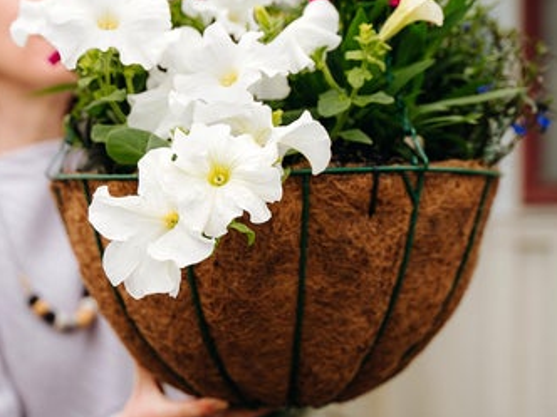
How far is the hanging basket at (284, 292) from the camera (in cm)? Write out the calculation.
Opposite edges: (57, 206), (497, 192)
Physical size ≈ 37.6 cm
Size in pixels = √((497 - 57)² + (206 - 192)²) = 440 px
Focal length ≈ 930 px
Distance = focal length × physical size / size in pixels = 930 × 37.6 / 440 = 79.5 cm
